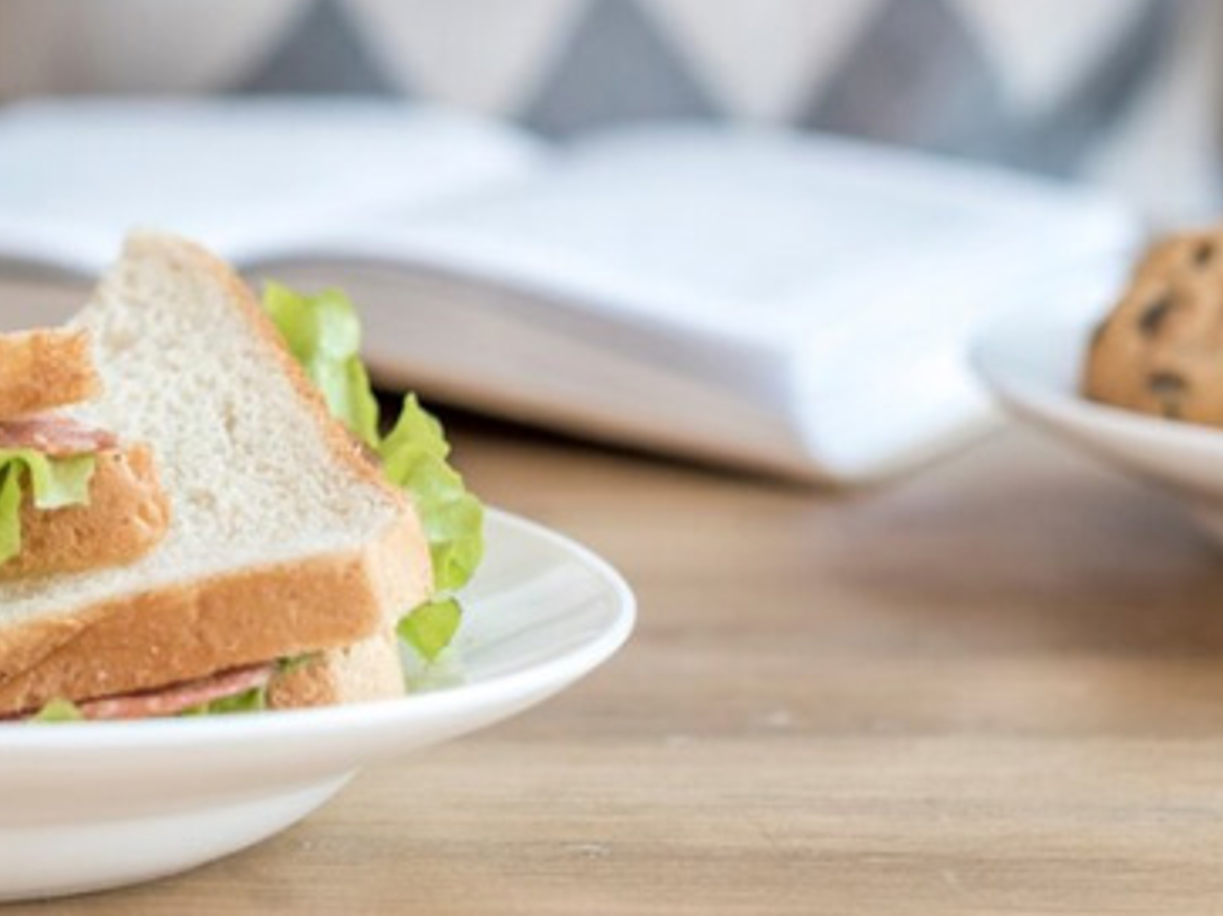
The direct distance between the open book @ column 476, row 260 and the book page @ column 756, row 237 works out to 3.2 inches.
